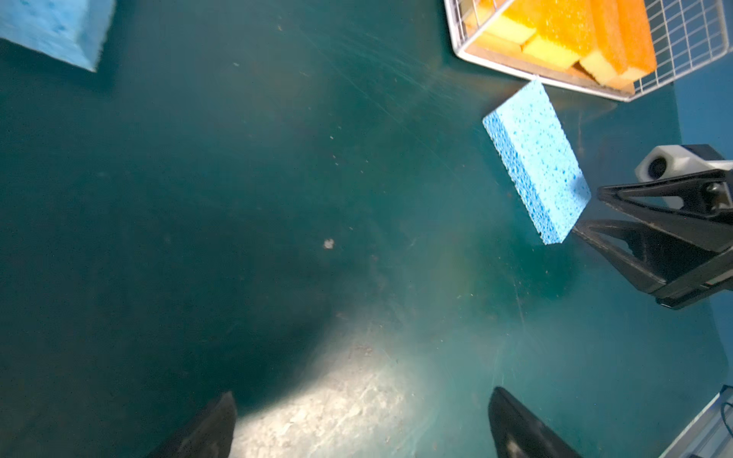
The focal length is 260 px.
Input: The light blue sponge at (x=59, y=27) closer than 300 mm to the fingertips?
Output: Yep
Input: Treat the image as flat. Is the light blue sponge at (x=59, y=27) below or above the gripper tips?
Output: Above
